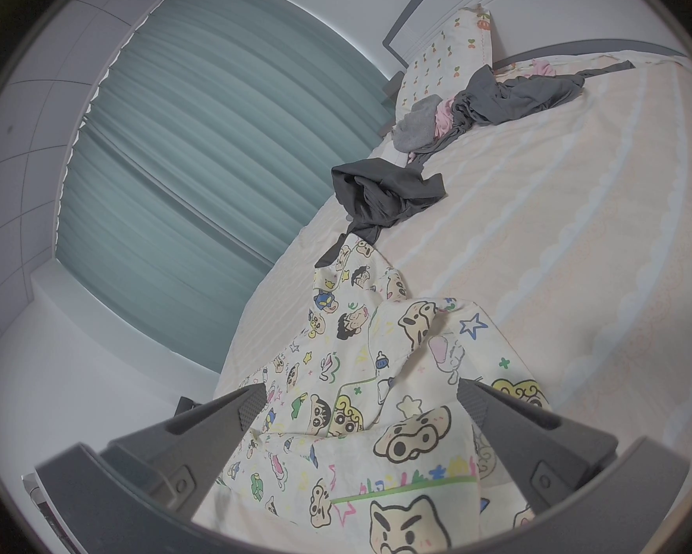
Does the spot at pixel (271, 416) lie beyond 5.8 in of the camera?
Yep.
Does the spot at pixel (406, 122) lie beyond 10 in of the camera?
Yep.
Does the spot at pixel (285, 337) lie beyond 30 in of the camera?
Nope.
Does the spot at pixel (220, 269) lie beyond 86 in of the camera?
Nope.
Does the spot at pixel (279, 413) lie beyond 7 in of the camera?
Yep.
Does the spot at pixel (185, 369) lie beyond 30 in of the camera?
Yep.
